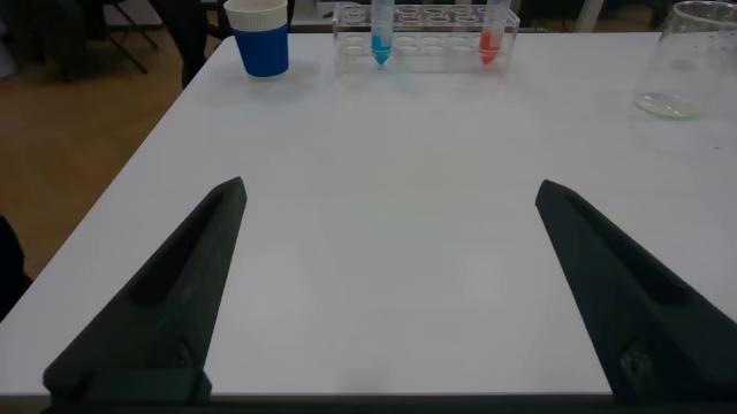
Find the depth of the white table located at (381, 207). Report lengths in metres. A rough figure will do.
0.32 meters or so.

What distance is the surface at (32, 288) from the camera at in metres? A rough figure will do.
Depth: 0.26 meters.

How far does the camera sit from the surface at (97, 267) in metres? A rough figure will do.
Around 0.28 meters.

camera to the surface at (559, 73) distance pls
Report lengths in metres. A rough figure will do.
About 0.52 meters from the camera.

